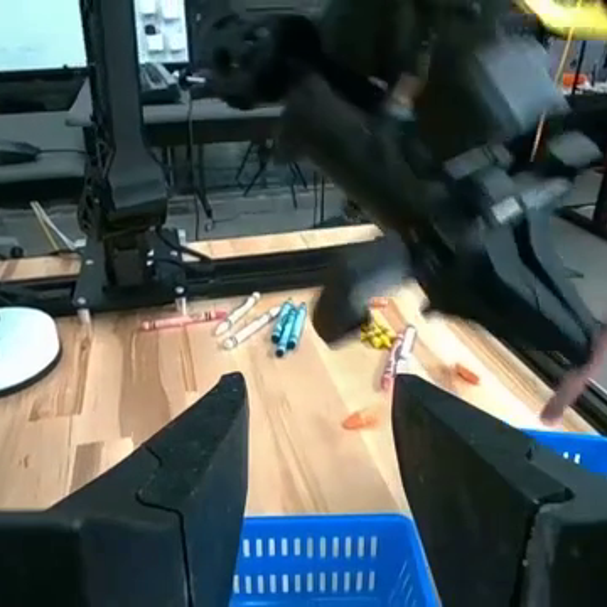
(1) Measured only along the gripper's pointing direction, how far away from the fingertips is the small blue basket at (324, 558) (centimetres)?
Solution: 13.8 cm.
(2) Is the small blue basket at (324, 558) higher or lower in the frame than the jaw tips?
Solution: Lower.
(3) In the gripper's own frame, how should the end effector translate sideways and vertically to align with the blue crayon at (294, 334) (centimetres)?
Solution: 0.6 cm right / 17.1 cm down.
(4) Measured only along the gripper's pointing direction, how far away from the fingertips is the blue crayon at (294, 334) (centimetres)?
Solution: 41.5 cm.
